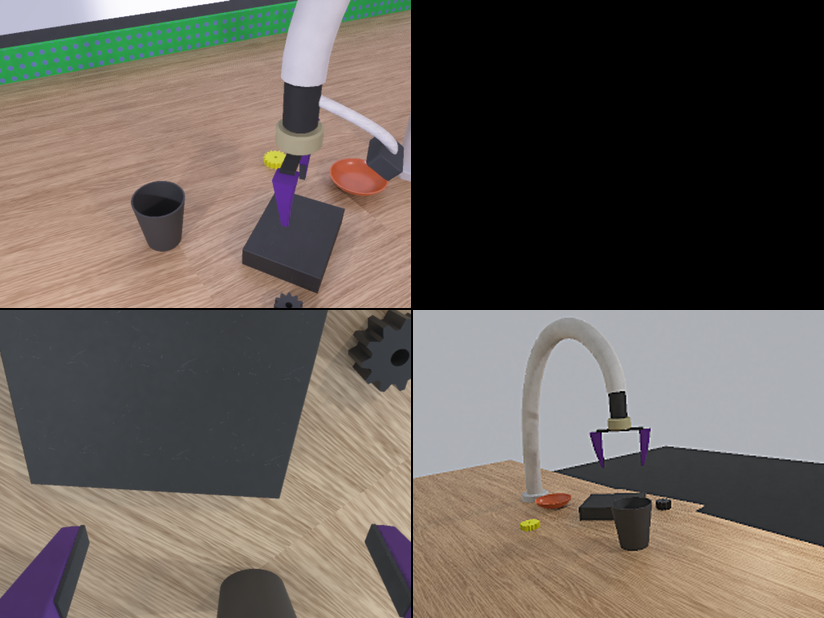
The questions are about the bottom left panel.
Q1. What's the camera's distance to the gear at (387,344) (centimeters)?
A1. 20.2

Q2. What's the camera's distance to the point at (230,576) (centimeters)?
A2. 35.2

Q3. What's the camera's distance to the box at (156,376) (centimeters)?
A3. 19.6

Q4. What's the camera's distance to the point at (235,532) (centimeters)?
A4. 32.0

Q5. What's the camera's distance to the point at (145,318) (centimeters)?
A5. 17.8

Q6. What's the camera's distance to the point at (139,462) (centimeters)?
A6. 22.9

